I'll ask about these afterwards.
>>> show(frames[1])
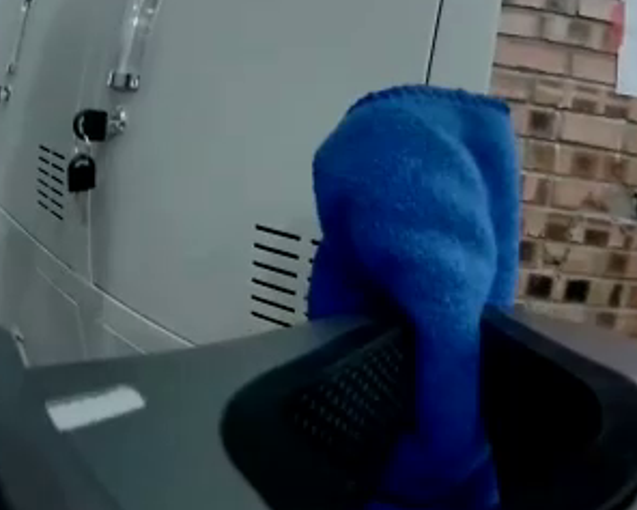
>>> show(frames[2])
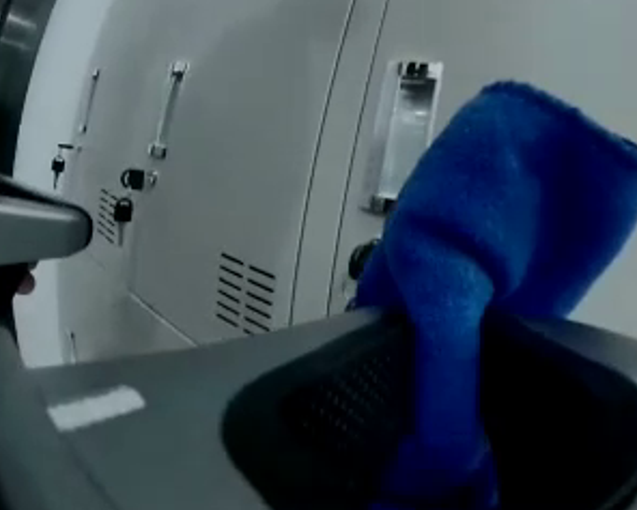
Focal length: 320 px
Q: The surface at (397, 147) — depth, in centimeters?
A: Roughly 20.1 centimeters from the viewpoint.
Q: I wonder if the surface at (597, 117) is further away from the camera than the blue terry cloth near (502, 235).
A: Yes
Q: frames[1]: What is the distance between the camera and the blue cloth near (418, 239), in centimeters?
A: Its depth is about 8.9 centimeters.
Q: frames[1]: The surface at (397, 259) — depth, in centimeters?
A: Its depth is about 9.2 centimeters.
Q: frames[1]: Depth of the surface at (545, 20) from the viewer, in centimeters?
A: Looks like 36.2 centimeters.
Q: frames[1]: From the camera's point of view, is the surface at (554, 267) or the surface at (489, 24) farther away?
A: It's the surface at (554, 267).
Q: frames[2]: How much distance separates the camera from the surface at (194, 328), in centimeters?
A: I'd estimate 35.1 centimeters.
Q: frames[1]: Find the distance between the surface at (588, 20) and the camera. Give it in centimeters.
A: Estimated at 32.4 centimeters.
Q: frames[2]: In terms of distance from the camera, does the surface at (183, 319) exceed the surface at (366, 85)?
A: Yes
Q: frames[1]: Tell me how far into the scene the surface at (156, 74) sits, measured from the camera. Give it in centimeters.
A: I'd estimate 20.9 centimeters.
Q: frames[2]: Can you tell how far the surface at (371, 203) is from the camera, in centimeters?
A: The camera is 21.7 centimeters from the surface at (371, 203).
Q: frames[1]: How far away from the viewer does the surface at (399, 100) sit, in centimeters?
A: I'd estimate 9.0 centimeters.
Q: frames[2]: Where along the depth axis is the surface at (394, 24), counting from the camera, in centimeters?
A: Around 19.0 centimeters.
